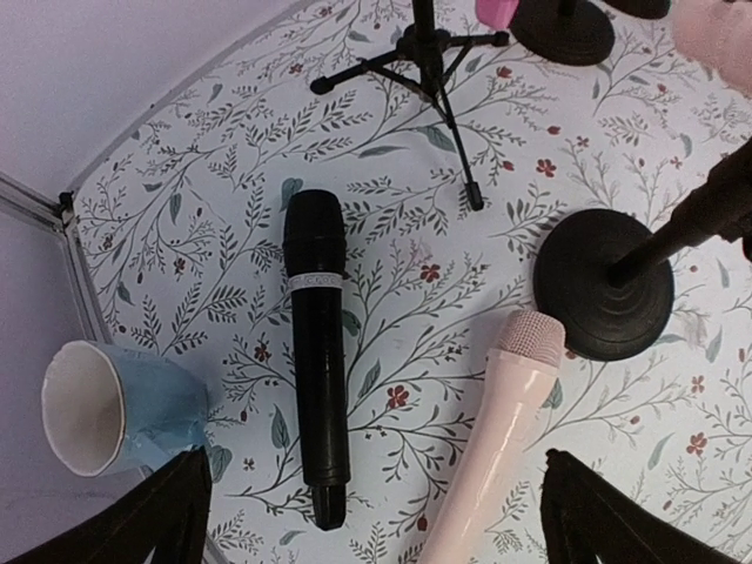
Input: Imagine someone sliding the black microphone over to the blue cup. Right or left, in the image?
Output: Left
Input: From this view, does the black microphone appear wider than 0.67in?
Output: Yep
